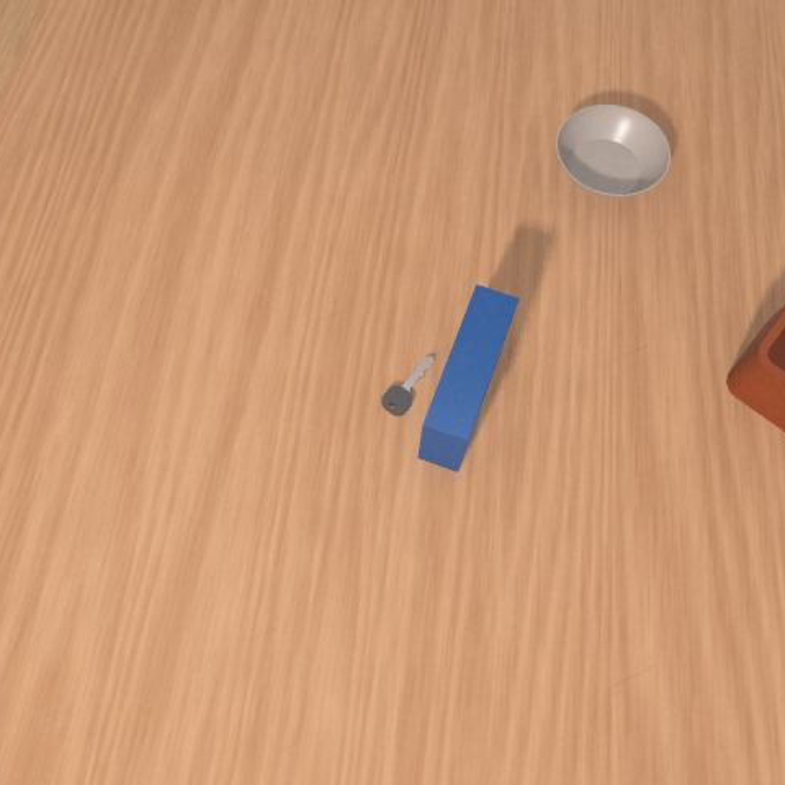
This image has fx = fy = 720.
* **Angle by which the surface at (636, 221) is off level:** 0 deg
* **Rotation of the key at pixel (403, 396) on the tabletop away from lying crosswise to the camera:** 52 deg
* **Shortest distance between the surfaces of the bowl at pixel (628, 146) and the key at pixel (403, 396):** 6.5 inches
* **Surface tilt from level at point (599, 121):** 54 deg
